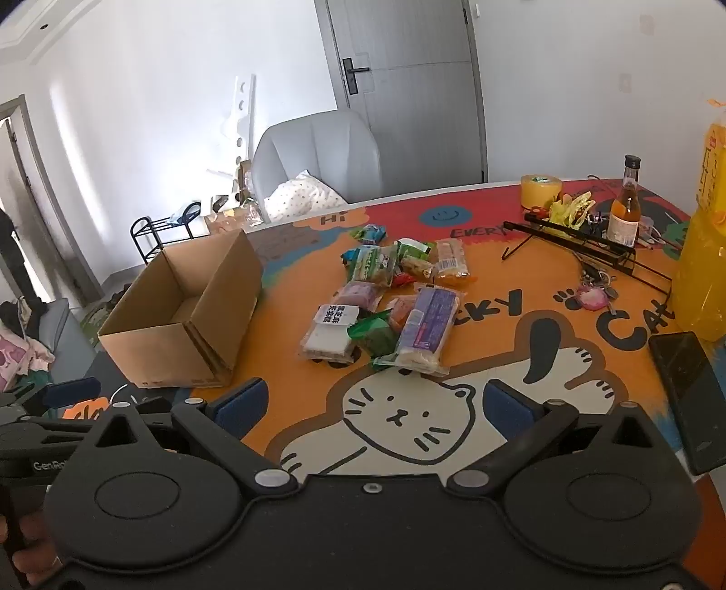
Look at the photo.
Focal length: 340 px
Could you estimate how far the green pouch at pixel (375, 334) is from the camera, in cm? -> 33.2 centimeters from the camera.
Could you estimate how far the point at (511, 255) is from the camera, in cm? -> 46.0 centimeters from the camera.
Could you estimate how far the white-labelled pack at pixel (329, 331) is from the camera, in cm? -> 36.5 centimeters from the camera.
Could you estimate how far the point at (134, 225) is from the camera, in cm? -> 204.6 centimeters from the camera.
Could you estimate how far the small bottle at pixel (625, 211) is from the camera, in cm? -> 39.3 centimeters from the camera.
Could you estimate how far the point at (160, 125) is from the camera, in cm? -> 175.5 centimeters from the camera.
